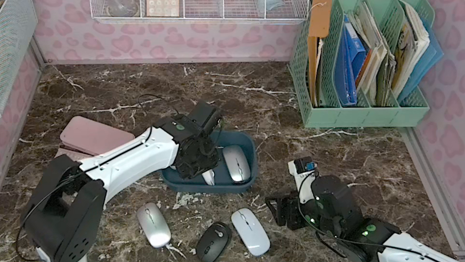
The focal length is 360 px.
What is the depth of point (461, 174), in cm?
94.2
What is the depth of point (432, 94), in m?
1.04
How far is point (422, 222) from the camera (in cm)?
87.7
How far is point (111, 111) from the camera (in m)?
1.10
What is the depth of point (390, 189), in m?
0.93
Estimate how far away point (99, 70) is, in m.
1.22
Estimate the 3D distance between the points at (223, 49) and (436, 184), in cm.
73.0
